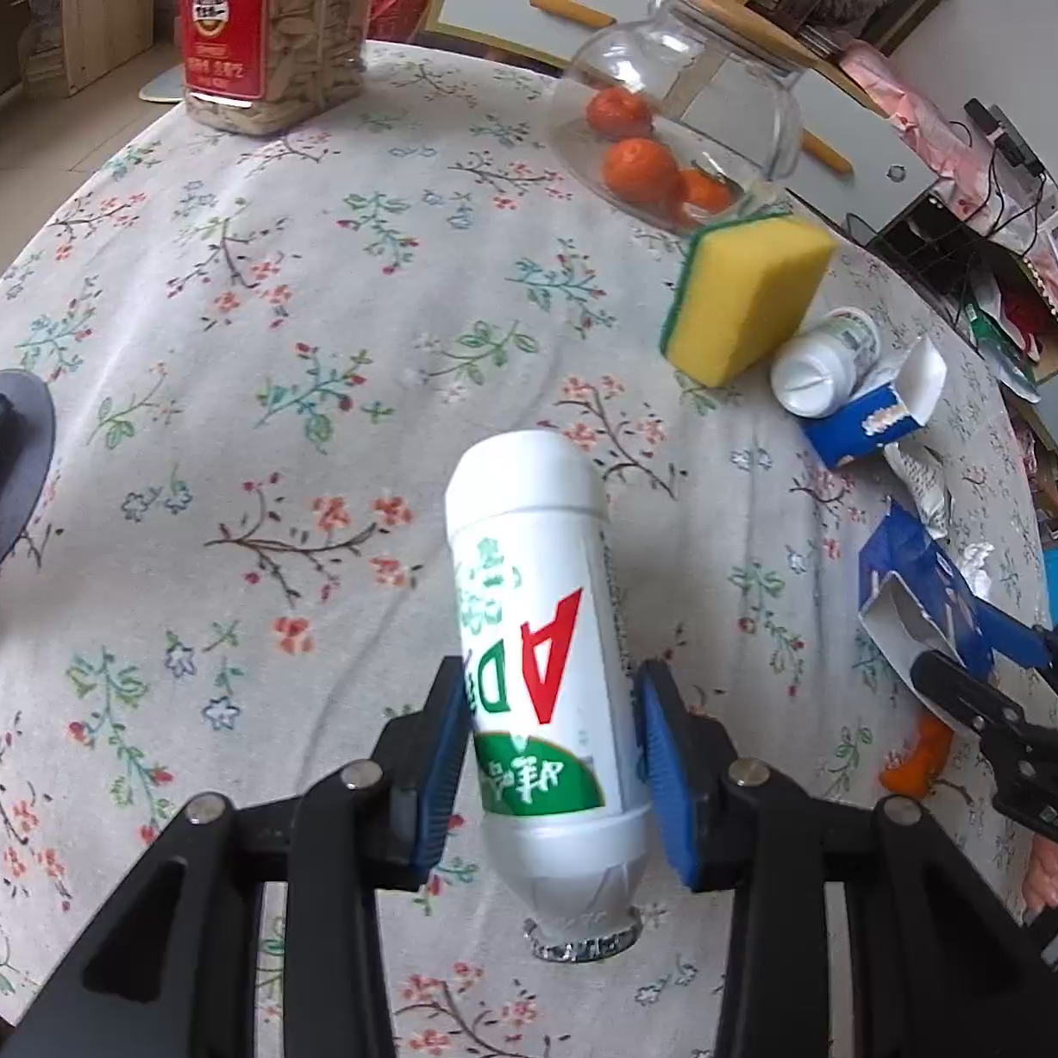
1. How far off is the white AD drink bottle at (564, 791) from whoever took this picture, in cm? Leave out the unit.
8.9
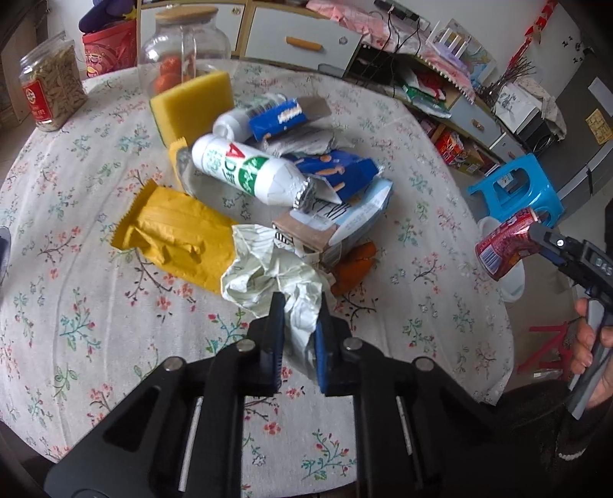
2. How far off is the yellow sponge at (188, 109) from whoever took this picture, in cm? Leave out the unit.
17.8
